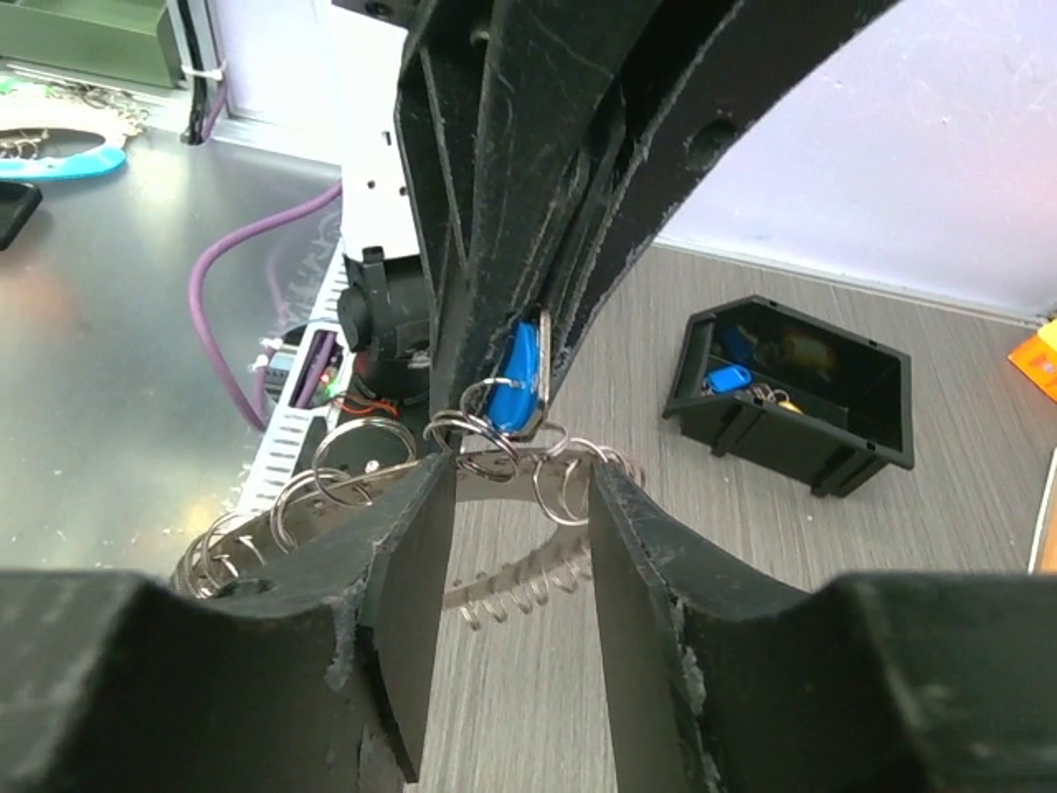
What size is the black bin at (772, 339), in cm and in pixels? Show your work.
Actual size ≈ 18.7 cm
Edges: (683, 353), (912, 444)
Size in the image = √((912 - 683)² + (444 - 353)²) = 246 px
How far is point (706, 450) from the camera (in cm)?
53.8
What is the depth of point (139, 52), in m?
0.636
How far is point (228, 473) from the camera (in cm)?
44.9
